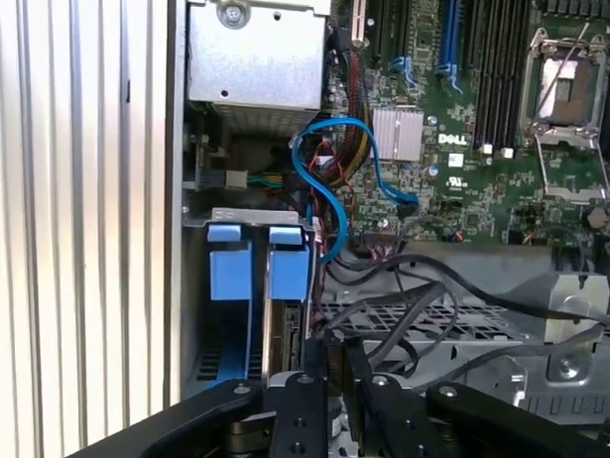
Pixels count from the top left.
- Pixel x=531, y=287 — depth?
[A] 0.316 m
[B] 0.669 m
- A
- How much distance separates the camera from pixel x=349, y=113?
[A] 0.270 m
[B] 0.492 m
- A
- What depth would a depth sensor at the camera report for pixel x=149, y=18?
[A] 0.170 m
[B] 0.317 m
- B
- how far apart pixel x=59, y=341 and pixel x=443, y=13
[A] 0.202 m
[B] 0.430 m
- B
